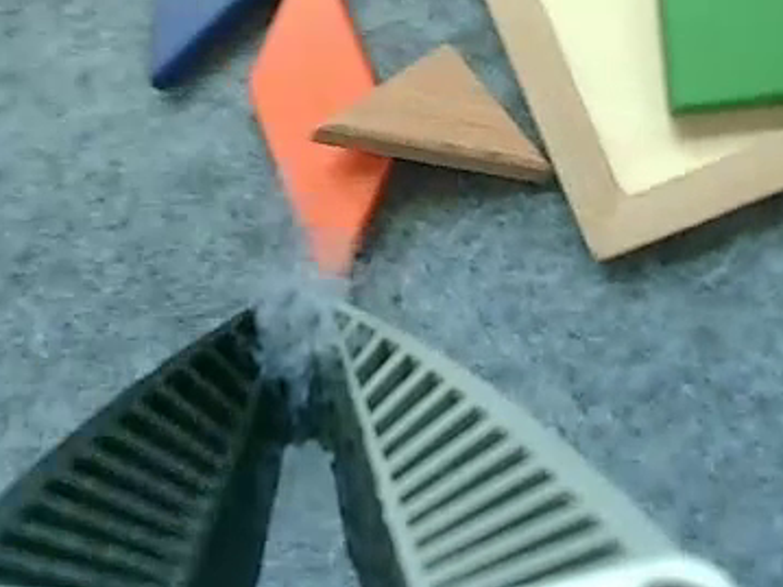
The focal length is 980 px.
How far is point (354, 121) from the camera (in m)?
0.184
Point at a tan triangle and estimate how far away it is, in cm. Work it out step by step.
Position in the image: (437, 121)
Edges: (431, 165), (451, 49)
Apparent span = √((451 − 431)² + (165 − 49)²) = 118 px
Actual span ≈ 2.4 cm
Distance = focal length × actual span ÷ apparent span = 980 × 2.4 ÷ 118 = 19.9 cm
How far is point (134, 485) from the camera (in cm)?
9.3
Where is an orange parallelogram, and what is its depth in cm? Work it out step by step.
Position in the image: (321, 92)
Edges: (265, 132), (369, 92)
Apparent span = √((369 − 265)² + (132 − 92)²) = 111 px
Actual span ≈ 2.3 cm
Distance = focal length × actual span ÷ apparent span = 980 × 2.3 ÷ 111 = 20.3 cm
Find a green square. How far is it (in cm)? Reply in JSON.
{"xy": [757, 12], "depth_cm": 18.1}
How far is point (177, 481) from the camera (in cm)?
9.5
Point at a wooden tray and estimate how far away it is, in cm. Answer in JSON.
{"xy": [513, 5], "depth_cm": 19.4}
